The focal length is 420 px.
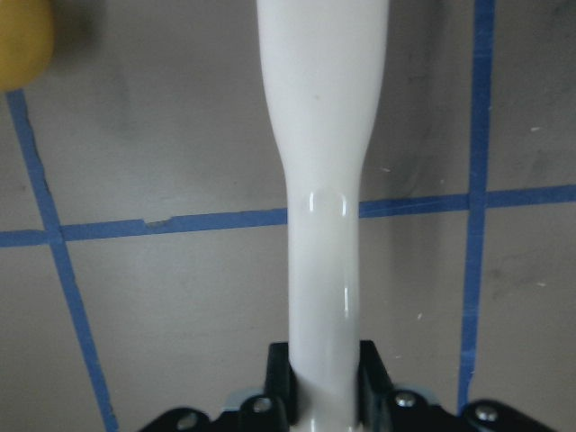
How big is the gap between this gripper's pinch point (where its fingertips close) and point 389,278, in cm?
10.4

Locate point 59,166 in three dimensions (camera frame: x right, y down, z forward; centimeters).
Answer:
(-12.7, -2.8, 23.1)

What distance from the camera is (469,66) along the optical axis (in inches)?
8.22

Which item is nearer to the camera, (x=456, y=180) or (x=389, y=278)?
(x=456, y=180)

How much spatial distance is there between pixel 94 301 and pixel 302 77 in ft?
0.670

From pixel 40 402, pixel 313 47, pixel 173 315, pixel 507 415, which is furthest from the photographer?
pixel 40 402

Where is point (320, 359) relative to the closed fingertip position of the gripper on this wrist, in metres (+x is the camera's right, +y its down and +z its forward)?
(-0.002, -0.012, -0.026)

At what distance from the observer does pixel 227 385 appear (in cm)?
27.9

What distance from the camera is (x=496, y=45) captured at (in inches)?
8.09

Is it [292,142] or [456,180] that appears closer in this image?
[292,142]

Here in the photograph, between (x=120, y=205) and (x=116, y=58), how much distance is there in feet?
0.260

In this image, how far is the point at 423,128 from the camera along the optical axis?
0.220 metres

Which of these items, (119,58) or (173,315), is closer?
(119,58)

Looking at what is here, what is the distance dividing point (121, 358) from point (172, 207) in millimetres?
114

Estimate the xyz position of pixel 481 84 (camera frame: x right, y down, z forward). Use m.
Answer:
(0.098, -0.068, 0.212)

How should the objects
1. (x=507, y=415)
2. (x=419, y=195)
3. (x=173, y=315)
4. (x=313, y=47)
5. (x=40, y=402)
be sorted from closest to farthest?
(x=507, y=415)
(x=313, y=47)
(x=419, y=195)
(x=173, y=315)
(x=40, y=402)

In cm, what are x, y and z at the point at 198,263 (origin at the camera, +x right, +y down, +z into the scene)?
(-5.4, 2.7, 24.9)

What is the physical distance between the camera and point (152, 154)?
227 mm

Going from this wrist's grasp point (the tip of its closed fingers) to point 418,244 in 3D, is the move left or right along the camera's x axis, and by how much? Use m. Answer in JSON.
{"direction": "right", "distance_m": 0.063}

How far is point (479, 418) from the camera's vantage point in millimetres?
103

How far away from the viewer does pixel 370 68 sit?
0.131 m

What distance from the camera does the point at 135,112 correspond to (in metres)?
0.220

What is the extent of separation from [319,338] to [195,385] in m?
0.179

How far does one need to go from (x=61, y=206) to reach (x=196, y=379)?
0.139 m

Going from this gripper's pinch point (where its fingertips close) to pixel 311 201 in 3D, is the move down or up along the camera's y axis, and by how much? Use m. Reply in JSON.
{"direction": "up", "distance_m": 0.063}

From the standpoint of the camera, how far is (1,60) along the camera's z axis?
0.173 meters

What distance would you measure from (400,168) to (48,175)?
0.639 feet
